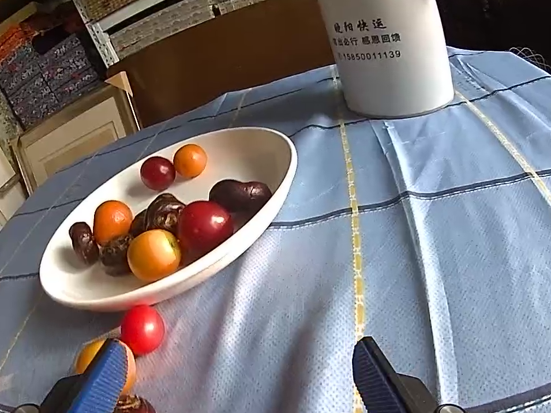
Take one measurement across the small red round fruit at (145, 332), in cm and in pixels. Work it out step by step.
Real size ≈ 3.0 cm
Endpoints: (127, 312), (159, 347)
Size in the image = √((159 - 127)² + (347 - 312)²) = 47 px
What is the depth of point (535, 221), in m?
0.175
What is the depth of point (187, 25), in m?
1.038
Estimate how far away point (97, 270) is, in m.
0.302
